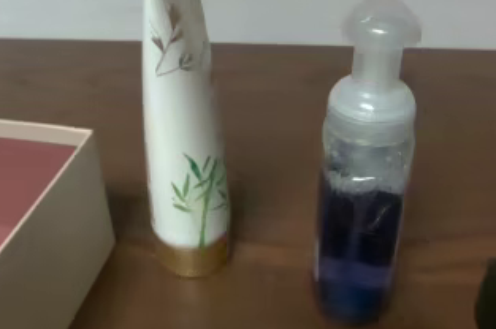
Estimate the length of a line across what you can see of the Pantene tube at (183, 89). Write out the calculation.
Actual span: about 3.4 cm
Edge pixels: (143, 94), (211, 87)
Span in pixels = sqrt((211 - 143)^2 + (94 - 87)^2) = 68 px
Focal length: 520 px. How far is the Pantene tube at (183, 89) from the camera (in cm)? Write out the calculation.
Depth = focal length * actual span / span in pixels = 520 * 3.4 / 68 = 26.0 cm
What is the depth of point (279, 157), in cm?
41.9
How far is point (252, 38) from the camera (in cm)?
61.6
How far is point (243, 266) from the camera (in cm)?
32.0
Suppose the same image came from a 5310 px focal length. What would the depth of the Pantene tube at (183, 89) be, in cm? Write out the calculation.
Depth = focal length * actual span / span in pixels = 5310 * 3.4 / 68 = 265.5 cm
